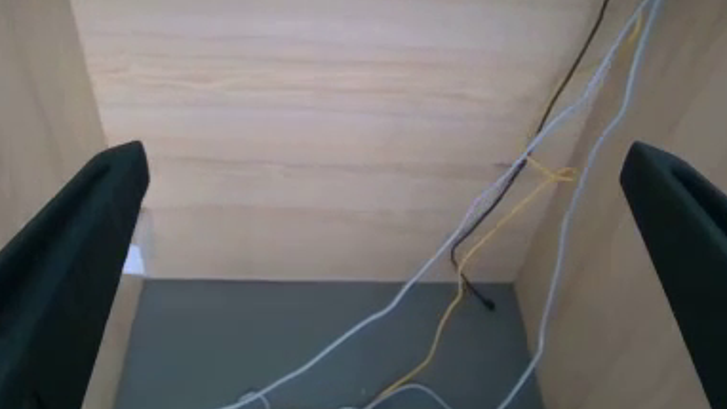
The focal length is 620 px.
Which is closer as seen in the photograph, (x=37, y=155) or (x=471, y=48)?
(x=37, y=155)

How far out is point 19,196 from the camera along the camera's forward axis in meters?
0.666

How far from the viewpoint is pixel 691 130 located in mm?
738

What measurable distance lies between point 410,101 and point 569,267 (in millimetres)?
380

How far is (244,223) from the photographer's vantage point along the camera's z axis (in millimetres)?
1102

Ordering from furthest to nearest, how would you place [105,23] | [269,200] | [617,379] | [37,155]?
[269,200], [617,379], [105,23], [37,155]

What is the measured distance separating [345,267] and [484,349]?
11.72 inches

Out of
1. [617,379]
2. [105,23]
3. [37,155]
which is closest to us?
[37,155]

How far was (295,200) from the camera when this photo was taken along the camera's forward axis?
106.8 centimetres

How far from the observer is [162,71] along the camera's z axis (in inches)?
33.68

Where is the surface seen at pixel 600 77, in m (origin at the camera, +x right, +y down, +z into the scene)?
(0.335, -0.180, 0.899)

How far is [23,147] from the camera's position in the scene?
0.668 meters

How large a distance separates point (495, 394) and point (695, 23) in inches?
27.09

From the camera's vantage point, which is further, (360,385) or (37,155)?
(360,385)

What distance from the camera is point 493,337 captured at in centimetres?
118.4

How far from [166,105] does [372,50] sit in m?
0.307

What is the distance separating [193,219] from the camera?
1089 millimetres

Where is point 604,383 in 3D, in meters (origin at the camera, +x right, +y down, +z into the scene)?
(0.348, 0.260, 0.929)

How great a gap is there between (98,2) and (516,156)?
25.82 inches

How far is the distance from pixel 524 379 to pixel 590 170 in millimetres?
409

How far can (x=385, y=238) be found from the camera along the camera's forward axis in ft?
3.801

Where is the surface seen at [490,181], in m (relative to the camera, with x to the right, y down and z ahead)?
(0.211, -0.037, 1.062)

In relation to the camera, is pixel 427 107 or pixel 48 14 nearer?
pixel 48 14
